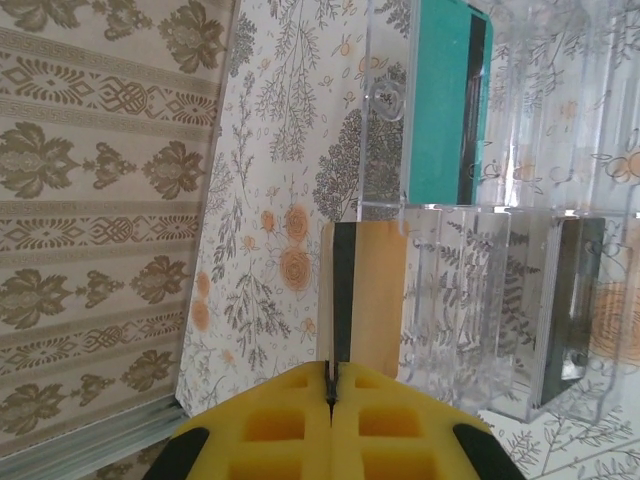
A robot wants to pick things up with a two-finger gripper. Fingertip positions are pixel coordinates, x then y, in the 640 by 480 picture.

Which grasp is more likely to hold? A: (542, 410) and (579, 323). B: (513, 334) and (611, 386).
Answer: B

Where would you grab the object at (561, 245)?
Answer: [[528, 303], [603, 315]]

